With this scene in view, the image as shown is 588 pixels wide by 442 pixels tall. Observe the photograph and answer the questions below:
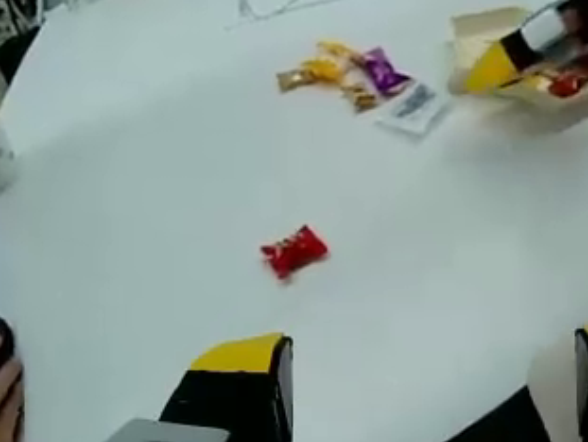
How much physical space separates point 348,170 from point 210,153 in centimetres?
13.8

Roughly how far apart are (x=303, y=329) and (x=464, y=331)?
106mm

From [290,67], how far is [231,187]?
19.5 cm

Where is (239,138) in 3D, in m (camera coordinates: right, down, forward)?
(-0.057, -0.079, 0.395)

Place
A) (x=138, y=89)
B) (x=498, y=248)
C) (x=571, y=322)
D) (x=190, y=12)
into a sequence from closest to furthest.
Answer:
1. (x=571, y=322)
2. (x=498, y=248)
3. (x=138, y=89)
4. (x=190, y=12)

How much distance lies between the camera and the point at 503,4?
52.8cm

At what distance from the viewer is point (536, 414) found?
19.7 centimetres

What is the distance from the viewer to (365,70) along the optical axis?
1.392 ft

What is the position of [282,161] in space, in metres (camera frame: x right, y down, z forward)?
(-0.011, -0.053, 0.366)

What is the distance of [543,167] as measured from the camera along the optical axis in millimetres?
311

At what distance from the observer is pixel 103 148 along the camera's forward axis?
424 mm

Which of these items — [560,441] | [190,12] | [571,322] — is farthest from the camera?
[190,12]

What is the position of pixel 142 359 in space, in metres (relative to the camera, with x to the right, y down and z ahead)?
(-0.117, 0.102, 0.270)

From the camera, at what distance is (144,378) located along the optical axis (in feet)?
0.855

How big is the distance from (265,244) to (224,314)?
65 millimetres

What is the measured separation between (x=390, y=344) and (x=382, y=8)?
51.1cm

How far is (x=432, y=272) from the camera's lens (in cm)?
27.4

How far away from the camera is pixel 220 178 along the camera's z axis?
364mm

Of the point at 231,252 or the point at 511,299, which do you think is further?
the point at 231,252

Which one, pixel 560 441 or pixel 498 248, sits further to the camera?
pixel 498 248

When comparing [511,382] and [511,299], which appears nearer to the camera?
[511,382]

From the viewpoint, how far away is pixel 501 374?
0.219m

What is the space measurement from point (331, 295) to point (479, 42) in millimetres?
384
